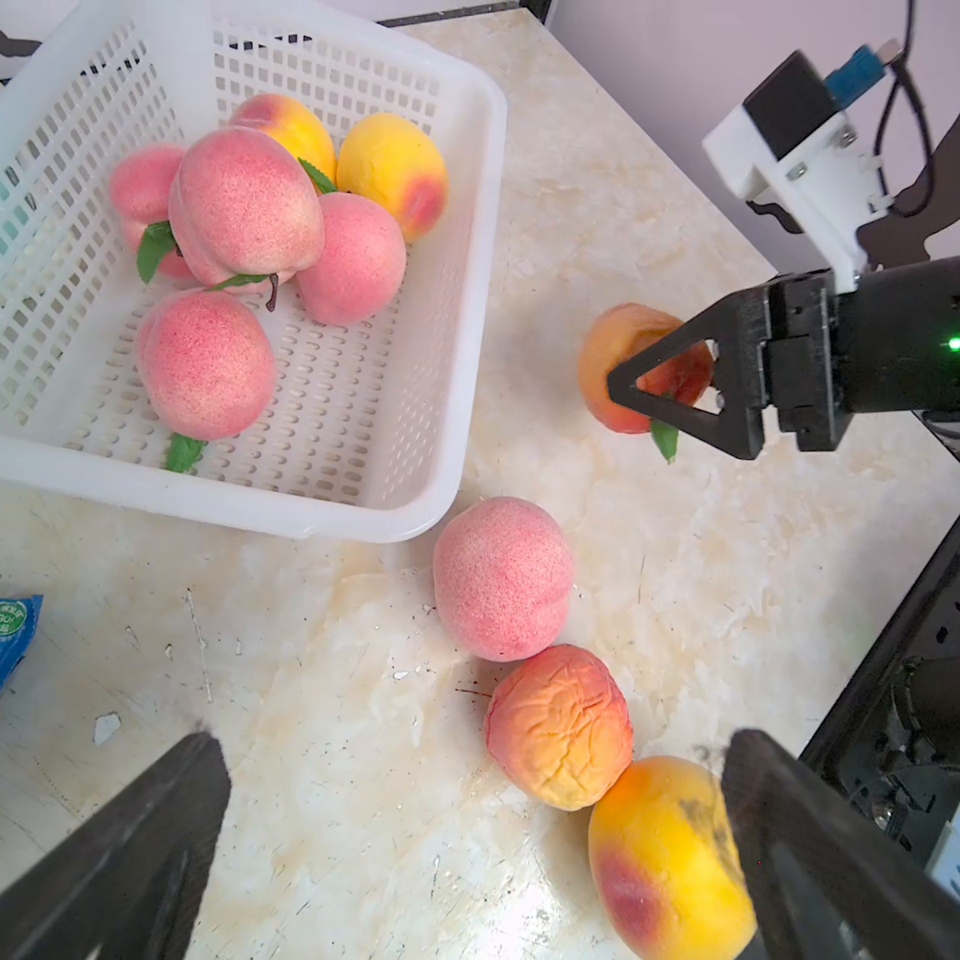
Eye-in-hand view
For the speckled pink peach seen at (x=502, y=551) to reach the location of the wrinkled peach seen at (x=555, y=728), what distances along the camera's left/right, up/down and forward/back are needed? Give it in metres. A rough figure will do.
0.02 meters to the right, 0.08 meters down, 0.01 meters back.
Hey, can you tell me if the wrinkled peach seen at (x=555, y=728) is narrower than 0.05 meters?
No.
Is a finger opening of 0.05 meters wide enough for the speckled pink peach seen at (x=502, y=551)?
No.
